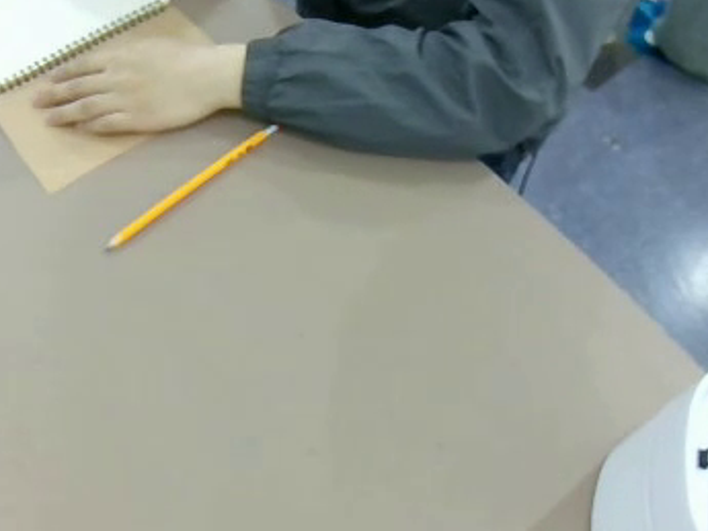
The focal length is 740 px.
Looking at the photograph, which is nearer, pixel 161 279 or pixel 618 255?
pixel 161 279

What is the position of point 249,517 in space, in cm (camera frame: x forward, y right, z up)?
(46.0, -6.7, -16.2)

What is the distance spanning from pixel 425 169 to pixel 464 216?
0.178ft

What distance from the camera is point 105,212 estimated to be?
572 mm

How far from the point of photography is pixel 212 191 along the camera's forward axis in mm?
590

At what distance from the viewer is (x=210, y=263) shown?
1.821 feet

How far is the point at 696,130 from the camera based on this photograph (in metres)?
1.988

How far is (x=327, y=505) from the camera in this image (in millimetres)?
469

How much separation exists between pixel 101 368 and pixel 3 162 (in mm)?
221

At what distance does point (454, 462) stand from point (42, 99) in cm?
45.6

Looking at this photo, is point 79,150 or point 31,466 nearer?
point 31,466

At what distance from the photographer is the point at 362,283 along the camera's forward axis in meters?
0.559

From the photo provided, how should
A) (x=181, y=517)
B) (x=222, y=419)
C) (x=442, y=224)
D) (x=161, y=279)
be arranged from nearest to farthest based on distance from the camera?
1. (x=181, y=517)
2. (x=222, y=419)
3. (x=161, y=279)
4. (x=442, y=224)

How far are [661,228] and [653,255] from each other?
3.70 inches

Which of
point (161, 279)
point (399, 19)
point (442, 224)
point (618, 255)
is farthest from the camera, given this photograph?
point (618, 255)

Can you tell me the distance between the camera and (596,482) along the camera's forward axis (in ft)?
1.619

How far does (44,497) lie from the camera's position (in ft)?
1.479

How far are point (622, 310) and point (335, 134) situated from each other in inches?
10.59

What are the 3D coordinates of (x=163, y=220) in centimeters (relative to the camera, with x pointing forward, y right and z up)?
(57.1, -14.8, 3.7)

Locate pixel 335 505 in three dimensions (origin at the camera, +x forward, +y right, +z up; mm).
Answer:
(470, -11, -156)

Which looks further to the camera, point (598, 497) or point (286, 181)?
point (286, 181)

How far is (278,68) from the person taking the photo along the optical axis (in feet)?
1.900

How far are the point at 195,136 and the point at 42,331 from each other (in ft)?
0.693
